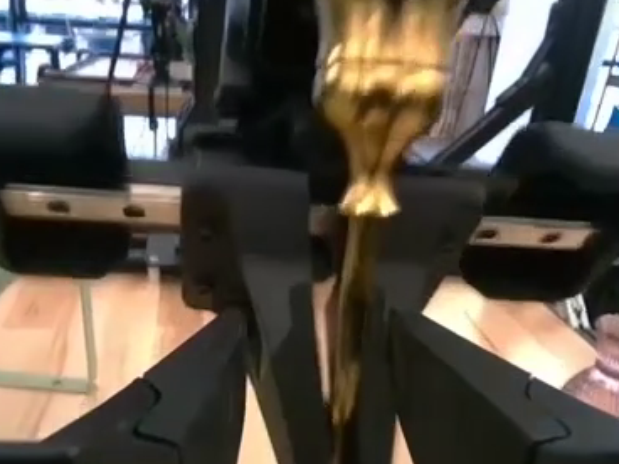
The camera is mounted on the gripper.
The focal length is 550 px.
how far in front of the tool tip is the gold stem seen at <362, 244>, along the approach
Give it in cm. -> 1.7 centimeters
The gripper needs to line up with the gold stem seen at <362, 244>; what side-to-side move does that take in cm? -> Right: 1.0 centimeters
